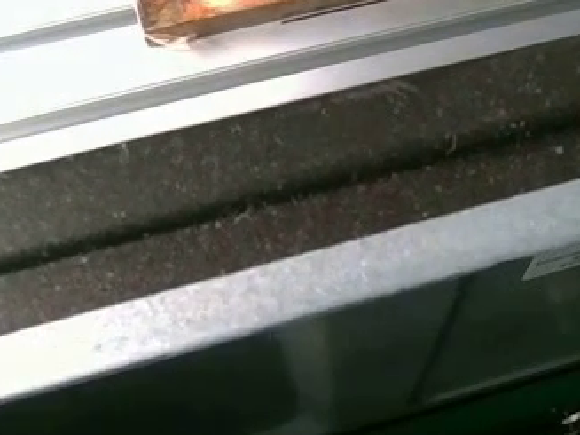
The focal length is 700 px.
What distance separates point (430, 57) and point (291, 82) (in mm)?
54

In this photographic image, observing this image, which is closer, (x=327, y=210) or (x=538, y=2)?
(x=327, y=210)

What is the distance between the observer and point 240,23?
0.281 m

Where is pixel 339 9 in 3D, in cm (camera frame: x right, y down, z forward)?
(2.0, -8.2, 28.4)

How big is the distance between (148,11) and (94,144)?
0.056 metres

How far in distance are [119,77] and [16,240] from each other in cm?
23.2

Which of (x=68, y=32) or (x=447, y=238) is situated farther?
(x=68, y=32)

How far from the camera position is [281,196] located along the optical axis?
0.058 metres

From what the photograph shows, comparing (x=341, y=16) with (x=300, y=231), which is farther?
(x=341, y=16)

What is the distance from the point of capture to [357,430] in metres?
0.193

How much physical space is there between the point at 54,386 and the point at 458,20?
0.841ft

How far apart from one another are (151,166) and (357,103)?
0.058 ft

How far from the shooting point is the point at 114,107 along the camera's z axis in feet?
0.896

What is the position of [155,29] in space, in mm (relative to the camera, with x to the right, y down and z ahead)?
(-50, -70, 275)

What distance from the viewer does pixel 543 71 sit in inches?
2.36

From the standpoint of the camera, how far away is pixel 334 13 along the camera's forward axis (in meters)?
0.283

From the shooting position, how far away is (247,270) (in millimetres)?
56

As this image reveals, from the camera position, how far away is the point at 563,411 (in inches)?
7.43

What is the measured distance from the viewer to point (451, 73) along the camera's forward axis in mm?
60

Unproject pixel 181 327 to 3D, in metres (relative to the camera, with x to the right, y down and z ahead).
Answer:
(-0.008, 0.009, 0.055)

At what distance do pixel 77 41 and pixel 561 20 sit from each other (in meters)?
0.191
